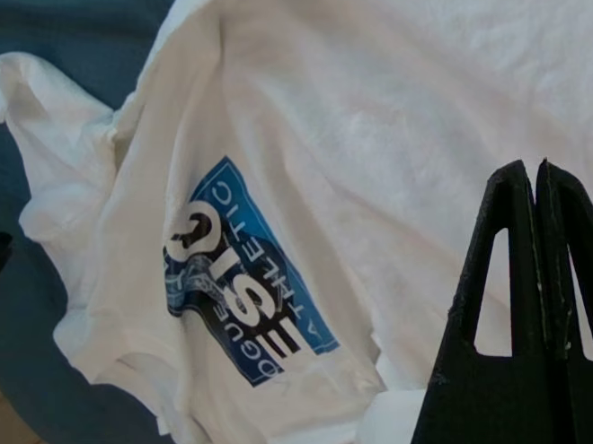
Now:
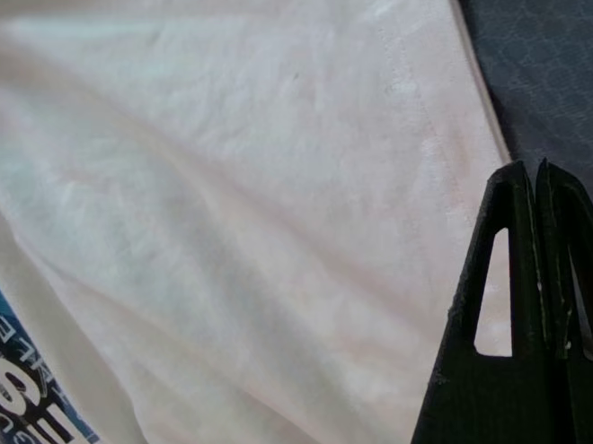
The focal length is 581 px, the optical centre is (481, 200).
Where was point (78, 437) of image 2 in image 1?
[305, 348]
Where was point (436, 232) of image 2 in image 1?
out of view
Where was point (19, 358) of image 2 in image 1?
[262, 275]
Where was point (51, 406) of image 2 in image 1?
[284, 319]
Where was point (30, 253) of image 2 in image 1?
[301, 178]
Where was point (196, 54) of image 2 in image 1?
out of view
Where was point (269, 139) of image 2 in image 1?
[583, 78]
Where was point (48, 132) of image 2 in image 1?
[345, 68]
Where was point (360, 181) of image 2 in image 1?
out of view
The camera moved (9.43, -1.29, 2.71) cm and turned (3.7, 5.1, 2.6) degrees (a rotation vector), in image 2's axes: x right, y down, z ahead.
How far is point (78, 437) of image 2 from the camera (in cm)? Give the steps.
Match in image 1: (305, 348)
Lens distortion: small
With the camera's turn undone = (305, 348) rotated by (-3.7, -5.1, -2.6) degrees = (251, 404)
Shift in x = 251 - 78 = 173 px
Pixels from centre = 251 - 481 = -230 px
Depth = (focal length · move right - pixels from centre · move ahead) / shift = (581 · 9.43 - (-230) · 2.71) / 173 = (5478.83 - (-623.3)) / 173 = 6102.13 / 173 = 35.3 cm
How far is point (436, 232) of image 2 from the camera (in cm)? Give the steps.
Match in image 1: out of view, so can't triangulate
Depth ≈ 19.7 cm
